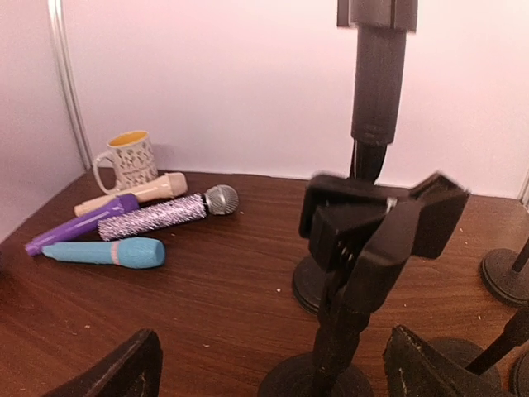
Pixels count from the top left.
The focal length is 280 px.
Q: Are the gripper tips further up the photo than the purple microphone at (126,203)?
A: No.
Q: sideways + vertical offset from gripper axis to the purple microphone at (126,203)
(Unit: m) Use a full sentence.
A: In the gripper frame, pointing the fingers straight at the purple microphone at (126,203) calls for a shift of 0.251 m to the left and 0.102 m down.
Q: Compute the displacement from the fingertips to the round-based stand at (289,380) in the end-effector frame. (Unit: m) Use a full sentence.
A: My fingers reach the round-based stand at (289,380) once I move 0.018 m to the right, 0.157 m down and 0.073 m forward.
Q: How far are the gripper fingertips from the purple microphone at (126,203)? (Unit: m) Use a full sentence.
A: Distance from the claw tips to the purple microphone at (126,203) is estimated at 0.435 m.
